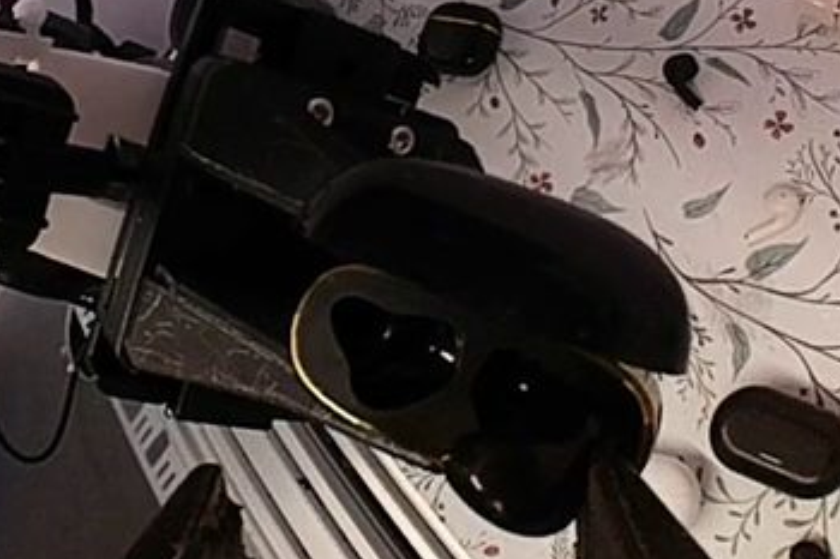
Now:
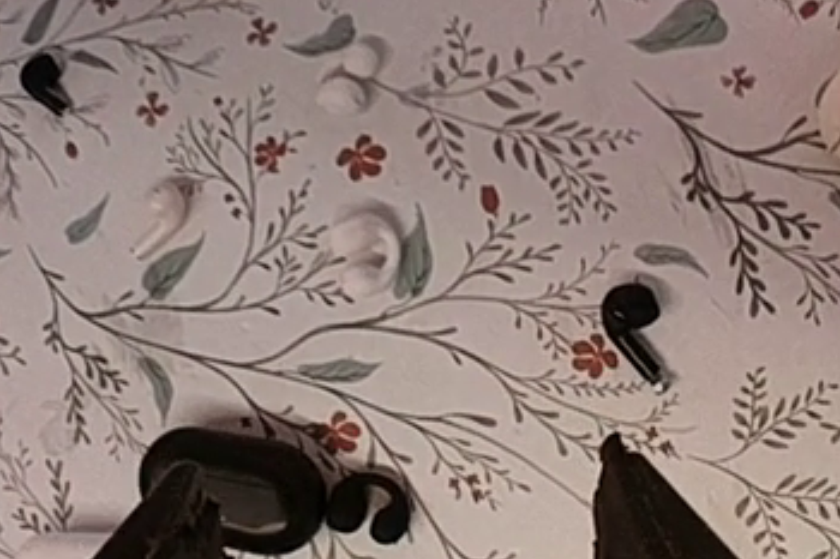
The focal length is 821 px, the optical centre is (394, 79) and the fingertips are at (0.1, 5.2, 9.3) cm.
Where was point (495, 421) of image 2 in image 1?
out of view
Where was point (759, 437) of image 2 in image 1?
out of view
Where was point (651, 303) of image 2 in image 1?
out of view
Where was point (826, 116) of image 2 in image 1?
out of view
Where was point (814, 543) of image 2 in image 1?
out of view
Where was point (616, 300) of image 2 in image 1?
out of view
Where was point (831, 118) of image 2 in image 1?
out of view
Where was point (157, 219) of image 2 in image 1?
[774, 216]
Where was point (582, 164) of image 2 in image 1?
out of view
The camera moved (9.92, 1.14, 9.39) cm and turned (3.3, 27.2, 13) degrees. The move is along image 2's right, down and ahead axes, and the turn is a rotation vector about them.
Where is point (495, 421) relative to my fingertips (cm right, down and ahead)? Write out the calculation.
Match in image 1: out of view, so can't triangulate
Depth by eye ≈ 24.3 cm
Right of the camera ≈ 3.2 cm
Down from the camera ≈ 10.8 cm
Offset = (right, down, depth) − fingertips = (3.2, 10.8, 24.3) − (0.1, 5.2, 9.3) = (3.1, 5.6, 15.0) cm
Would closing now pinch that exact spot? no
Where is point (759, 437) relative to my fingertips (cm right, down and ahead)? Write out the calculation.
Match in image 1: out of view, so can't triangulate
Depth by eye ≈ 21.8 cm
Right of the camera ≈ 11.2 cm
Down from the camera ≈ 11.0 cm
Offset = (right, down, depth) − fingertips = (11.2, 11.0, 21.8) − (0.1, 5.2, 9.3) = (11.1, 5.8, 12.5) cm
Would closing now pinch that exact spot? no
